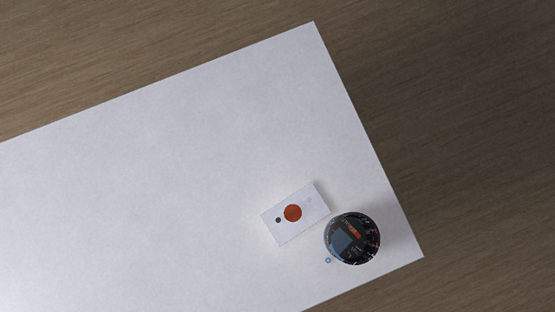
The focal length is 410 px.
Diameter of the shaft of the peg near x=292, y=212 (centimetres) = 3.4
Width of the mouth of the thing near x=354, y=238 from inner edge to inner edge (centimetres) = 8.1
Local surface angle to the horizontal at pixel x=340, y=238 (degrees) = 0
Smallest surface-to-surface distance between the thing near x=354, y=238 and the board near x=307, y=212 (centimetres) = 1.0
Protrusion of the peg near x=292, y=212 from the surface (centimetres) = 1.2
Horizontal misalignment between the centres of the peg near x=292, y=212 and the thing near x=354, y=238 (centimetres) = 11.3
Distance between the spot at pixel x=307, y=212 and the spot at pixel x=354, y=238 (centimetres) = 10.3
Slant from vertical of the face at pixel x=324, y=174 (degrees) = 90
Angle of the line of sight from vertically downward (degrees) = 10
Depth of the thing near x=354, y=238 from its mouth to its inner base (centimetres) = 7.9
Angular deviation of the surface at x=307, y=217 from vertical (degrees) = 90
